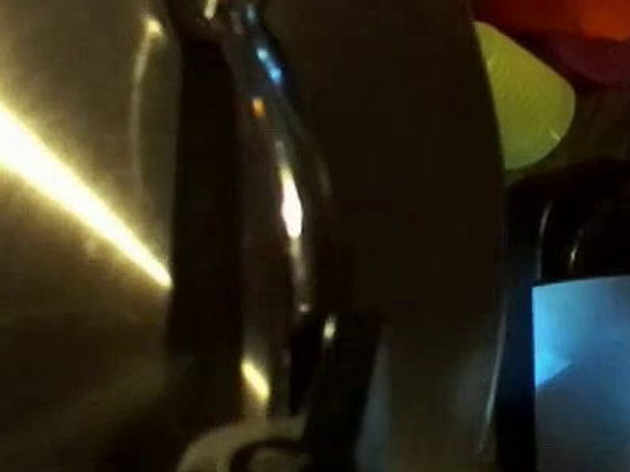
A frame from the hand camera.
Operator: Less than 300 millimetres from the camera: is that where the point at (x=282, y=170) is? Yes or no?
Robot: yes
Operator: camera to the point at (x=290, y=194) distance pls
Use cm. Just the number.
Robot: 16.2
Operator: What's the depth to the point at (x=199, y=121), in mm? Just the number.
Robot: 168
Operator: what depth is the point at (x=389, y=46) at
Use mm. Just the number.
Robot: 203
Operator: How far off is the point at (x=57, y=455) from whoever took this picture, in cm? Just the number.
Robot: 15.8
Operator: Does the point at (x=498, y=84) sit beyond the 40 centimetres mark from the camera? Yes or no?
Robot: yes
